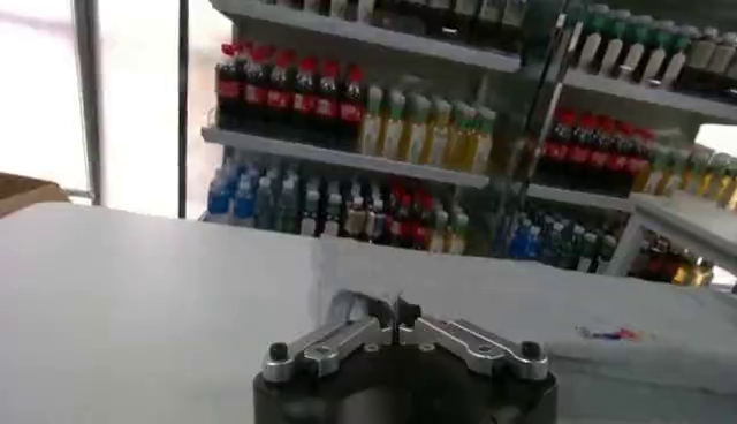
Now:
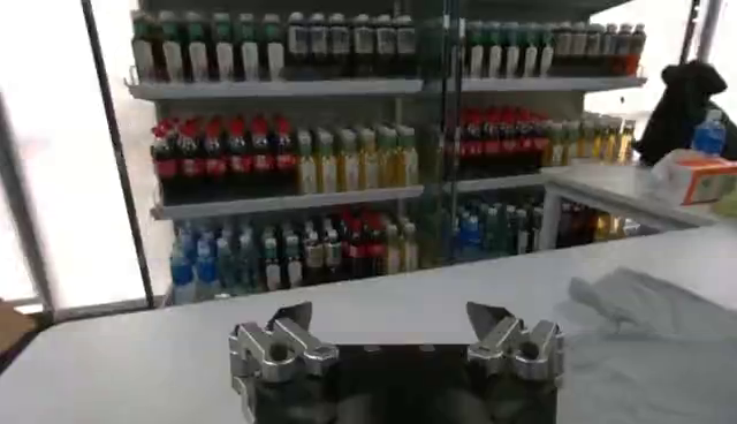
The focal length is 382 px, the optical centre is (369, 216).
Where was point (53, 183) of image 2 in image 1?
[124, 86]
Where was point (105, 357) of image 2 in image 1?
[83, 250]
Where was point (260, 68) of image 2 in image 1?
[348, 5]
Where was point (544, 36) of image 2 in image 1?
[679, 39]
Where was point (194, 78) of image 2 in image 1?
[276, 1]
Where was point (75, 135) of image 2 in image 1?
[154, 43]
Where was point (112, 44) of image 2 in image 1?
out of view
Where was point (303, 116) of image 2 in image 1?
[380, 74]
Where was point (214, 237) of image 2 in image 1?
[259, 175]
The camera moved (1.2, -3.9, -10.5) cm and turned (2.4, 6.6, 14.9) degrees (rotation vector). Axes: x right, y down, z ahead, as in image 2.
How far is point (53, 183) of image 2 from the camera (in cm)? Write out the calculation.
Match in image 1: (124, 86)
Lens distortion: small
With the camera's turn undone = (124, 86) rotated by (-2.4, -6.6, -14.9) degrees = (34, 171)
Shift in x = 34 − 53 = -19 px
Pixels from centre = 34 − 369 = -335 px
Depth = (focal length × move right − pixels from centre × move ahead) ÷ shift = (382 × 1.2 − (-335) × (-10.5)) ÷ (-19) = (458.4 − 3517.5) ÷ (-19) = -3059.1 ÷ (-19) = 161.0 cm
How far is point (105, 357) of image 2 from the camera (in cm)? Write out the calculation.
Match in image 1: (83, 250)
Lens distortion: small
With the camera's turn undone = (83, 250) rotated by (-2.4, -6.6, -14.9) degrees = (28, 357)
Shift in x = 28 − 105 = -77 px
Pixels from centre = 28 − 369 = -341 px
Depth = (focal length × move right − pixels from centre × move ahead) ÷ shift = (382 × 1.2 − (-341) × (-10.5)) ÷ (-77) = (458.4 − 3580.5) ÷ (-77) = -3122.1 ÷ (-77) = 40.5 cm
